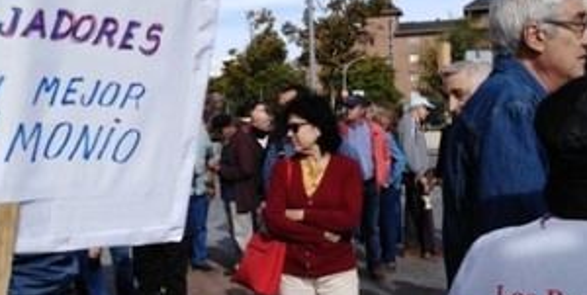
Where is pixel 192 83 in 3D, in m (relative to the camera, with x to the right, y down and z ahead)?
(-0.22, -0.14, 2.18)

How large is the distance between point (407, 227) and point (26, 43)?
11.4 metres

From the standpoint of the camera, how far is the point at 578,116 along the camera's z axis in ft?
6.38

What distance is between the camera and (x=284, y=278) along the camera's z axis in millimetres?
5083

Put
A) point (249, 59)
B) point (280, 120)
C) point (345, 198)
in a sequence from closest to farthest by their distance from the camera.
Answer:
point (345, 198) → point (280, 120) → point (249, 59)

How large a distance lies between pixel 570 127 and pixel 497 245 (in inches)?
11.9

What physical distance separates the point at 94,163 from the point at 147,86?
0.64 feet

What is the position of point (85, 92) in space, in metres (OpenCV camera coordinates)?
(-0.41, -0.11, 1.99)

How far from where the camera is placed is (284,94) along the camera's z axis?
322 inches

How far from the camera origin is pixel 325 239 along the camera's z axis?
5.06 meters

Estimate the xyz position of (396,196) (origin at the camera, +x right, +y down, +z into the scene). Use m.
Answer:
(1.06, 0.51, 10.44)

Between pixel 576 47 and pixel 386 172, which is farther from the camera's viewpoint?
pixel 386 172

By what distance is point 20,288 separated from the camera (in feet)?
11.0

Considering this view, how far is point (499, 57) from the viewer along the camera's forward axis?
3.07m

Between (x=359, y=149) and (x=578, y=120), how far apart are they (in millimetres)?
7966

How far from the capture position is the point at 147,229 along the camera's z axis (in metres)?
2.13

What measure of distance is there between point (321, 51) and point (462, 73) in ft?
97.4

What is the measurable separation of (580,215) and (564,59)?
114cm

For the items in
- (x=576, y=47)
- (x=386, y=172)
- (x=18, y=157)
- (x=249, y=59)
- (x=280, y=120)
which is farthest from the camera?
(x=249, y=59)

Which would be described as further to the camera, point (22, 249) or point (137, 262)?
point (137, 262)

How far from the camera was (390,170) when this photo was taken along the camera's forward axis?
10490 millimetres

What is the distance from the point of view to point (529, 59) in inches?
120

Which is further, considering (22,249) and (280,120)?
(280,120)
